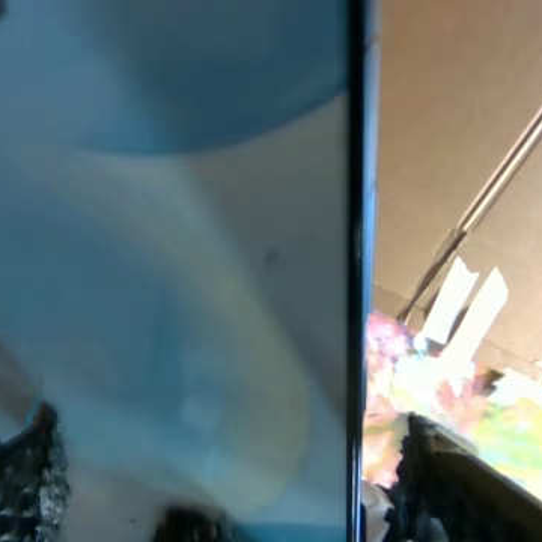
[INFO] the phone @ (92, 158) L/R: left
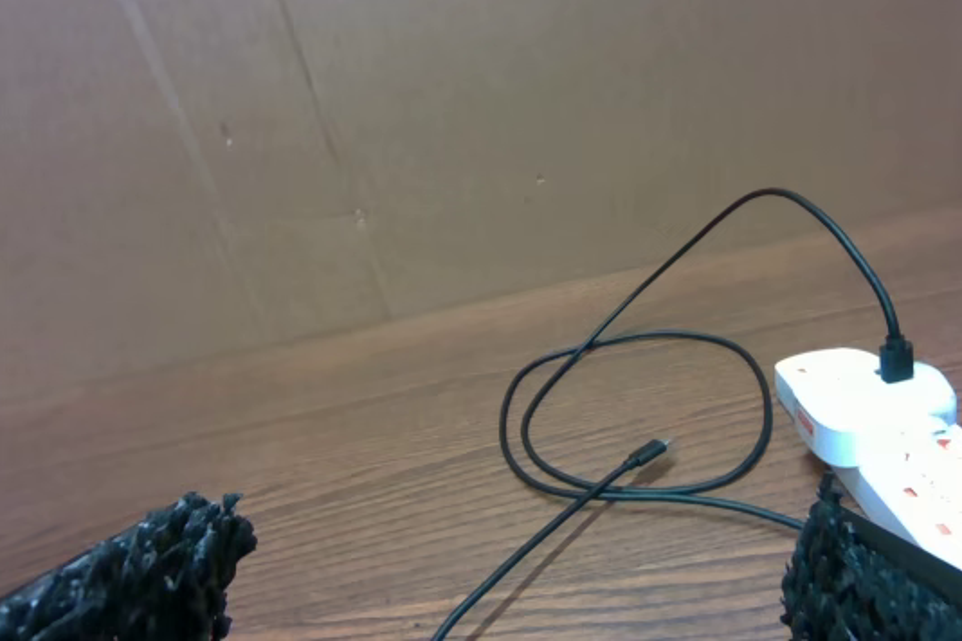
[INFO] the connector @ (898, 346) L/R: right
